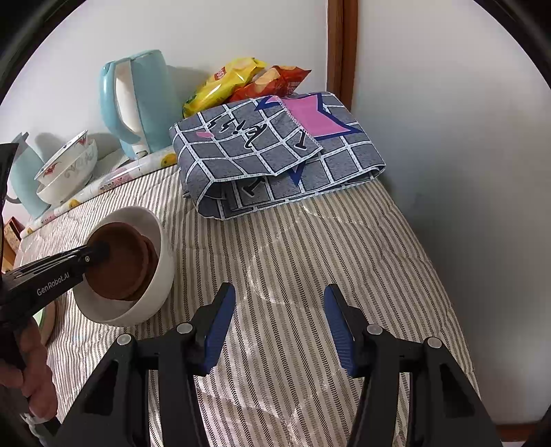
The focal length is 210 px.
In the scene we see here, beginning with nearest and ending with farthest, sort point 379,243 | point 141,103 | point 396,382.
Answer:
point 396,382
point 379,243
point 141,103

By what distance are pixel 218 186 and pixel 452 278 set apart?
1.323 ft

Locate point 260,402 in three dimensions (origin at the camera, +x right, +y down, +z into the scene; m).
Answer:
(-0.016, 0.138, 0.132)

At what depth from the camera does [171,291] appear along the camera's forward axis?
19.1 cm

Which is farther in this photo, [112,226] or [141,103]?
[141,103]

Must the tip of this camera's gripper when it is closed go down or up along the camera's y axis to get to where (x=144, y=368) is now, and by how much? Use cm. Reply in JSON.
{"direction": "down", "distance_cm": 1.7}

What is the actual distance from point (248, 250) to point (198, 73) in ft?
1.39

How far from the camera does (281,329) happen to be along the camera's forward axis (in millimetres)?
170

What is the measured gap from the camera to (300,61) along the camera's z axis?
0.38m

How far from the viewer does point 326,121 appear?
26.5 cm

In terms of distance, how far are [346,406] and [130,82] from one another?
48.7cm

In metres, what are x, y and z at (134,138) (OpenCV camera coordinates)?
(-0.240, -0.158, 0.262)

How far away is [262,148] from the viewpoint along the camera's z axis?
259 millimetres

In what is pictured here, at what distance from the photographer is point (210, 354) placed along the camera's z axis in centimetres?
6.9

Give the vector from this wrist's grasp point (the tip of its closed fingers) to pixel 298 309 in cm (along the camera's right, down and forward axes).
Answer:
(1.6, 3.1, 5.1)

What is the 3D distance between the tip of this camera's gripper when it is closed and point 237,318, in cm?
7.3

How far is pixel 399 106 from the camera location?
293 mm

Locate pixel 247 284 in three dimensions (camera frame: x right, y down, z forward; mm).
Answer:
(-31, 48, 197)

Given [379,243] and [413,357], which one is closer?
[413,357]

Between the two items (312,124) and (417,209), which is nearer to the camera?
(312,124)

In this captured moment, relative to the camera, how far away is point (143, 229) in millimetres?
184

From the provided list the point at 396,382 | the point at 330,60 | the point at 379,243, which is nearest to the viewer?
the point at 396,382

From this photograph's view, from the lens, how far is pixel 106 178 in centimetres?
27.6

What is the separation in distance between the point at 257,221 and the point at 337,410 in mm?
208

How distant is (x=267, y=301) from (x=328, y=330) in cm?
6.1

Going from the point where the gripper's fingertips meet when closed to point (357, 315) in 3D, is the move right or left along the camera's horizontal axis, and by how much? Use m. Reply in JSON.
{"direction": "right", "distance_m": 0.032}

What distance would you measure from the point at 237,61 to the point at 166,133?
0.638 ft
